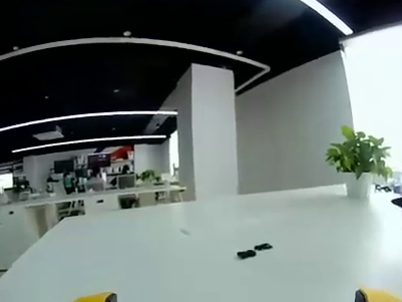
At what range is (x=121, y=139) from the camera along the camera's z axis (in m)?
5.192

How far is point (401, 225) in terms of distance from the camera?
336 mm

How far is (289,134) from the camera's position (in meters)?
2.718

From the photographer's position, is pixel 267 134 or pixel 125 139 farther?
pixel 125 139

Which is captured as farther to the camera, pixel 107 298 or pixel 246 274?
pixel 246 274

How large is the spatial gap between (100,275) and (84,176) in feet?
15.159

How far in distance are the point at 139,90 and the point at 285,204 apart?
335.4 centimetres

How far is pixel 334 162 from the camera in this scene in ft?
3.198

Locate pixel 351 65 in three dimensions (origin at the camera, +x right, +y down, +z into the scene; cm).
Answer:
(176.7, -119.2, 203.2)

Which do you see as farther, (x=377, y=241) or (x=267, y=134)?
(x=267, y=134)

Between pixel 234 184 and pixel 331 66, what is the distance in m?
2.027

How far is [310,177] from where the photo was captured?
240.2 centimetres

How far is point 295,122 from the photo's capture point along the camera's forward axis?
265.0cm

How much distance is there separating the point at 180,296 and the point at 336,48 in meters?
3.085

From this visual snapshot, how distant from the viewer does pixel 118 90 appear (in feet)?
11.251

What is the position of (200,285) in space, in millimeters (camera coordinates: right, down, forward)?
(-5, 172, 238)

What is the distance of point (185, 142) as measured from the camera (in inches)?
107.45
